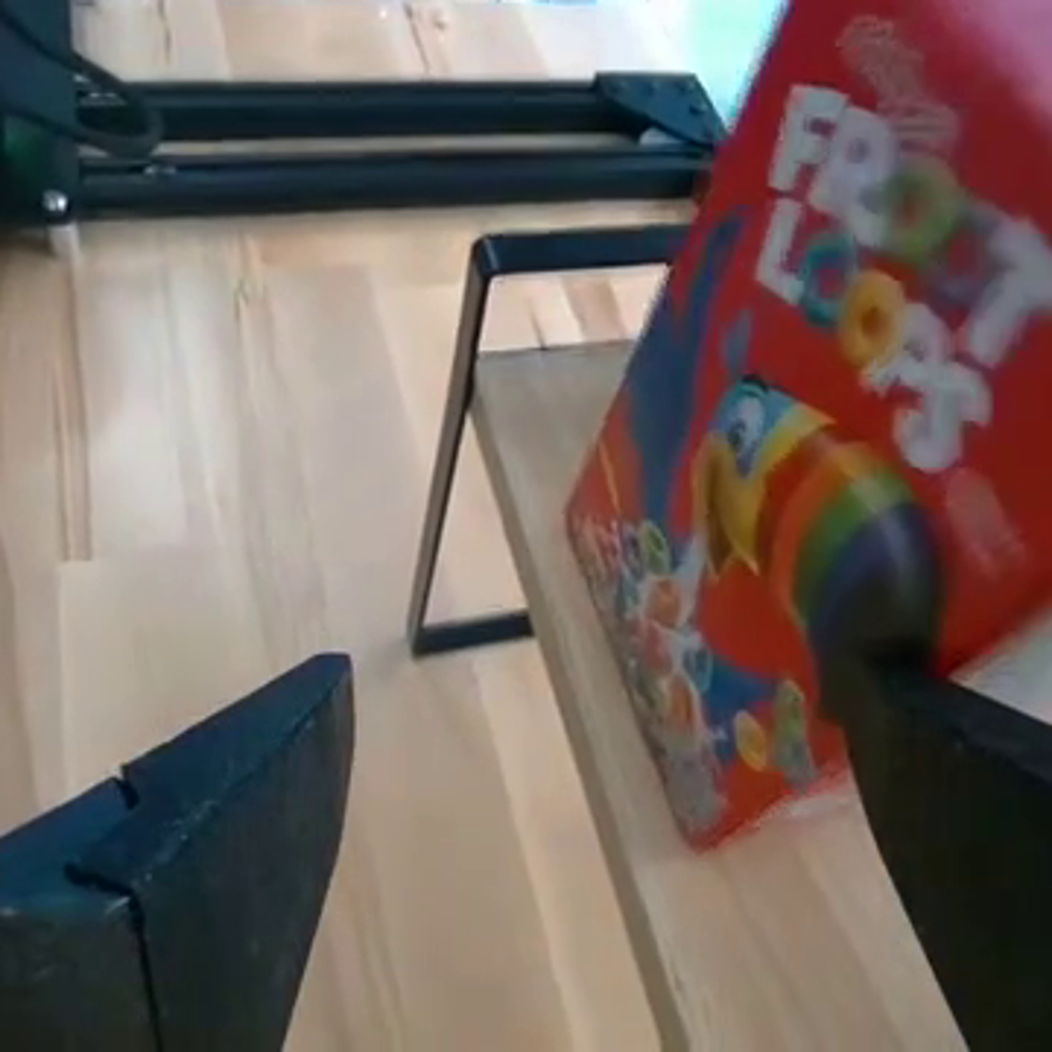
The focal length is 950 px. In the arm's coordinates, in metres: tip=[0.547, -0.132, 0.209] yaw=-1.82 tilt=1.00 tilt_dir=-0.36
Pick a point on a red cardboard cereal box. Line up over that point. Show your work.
Red cardboard cereal box: pixel (898, 439)
Spot straight below the gripper: (436, 1006)
Offset right in the image ≈ 0.027 m
Offset up in the image ≈ 0.019 m
Image right, in the arm's axes = (cos(yaw), sin(yaw)) = (cos(-1.82), sin(-1.82)) = (-0.247, -0.969)
Image up, in the arm's axes = (-sin(yaw), cos(yaw)) = (0.969, -0.247)
Move = offset right · image right + offset up · image up = 0.027 · (-0.247, -0.969) + 0.019 · (0.969, -0.247) = (0.012, -0.031) m
Target = tip + move = (0.547, -0.132) + (0.012, -0.031) = (0.559, -0.163) m
Distance to move = √(0.012² + (-0.031)²) = 0.033 m
Lined up already (within 0.02 m)? 0.033 ≥ 0.02, so no
